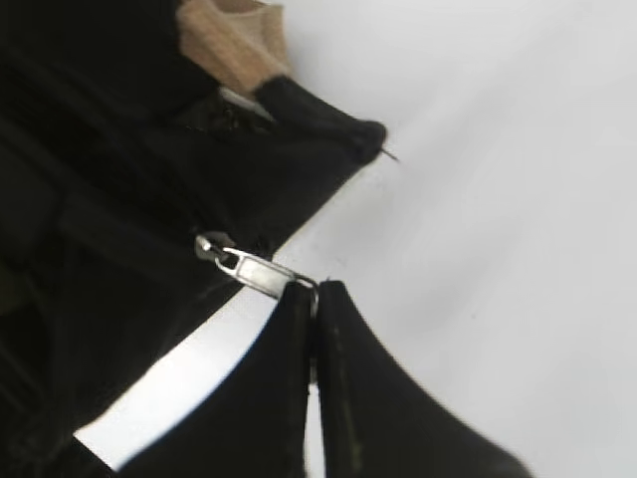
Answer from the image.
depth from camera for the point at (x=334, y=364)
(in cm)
8.4 cm
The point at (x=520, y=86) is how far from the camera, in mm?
304 mm
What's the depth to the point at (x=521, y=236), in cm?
30.5 cm
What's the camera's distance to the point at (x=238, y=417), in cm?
6.7 cm
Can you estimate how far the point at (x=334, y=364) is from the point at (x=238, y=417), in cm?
2.2 cm
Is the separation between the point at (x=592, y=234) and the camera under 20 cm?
Nope
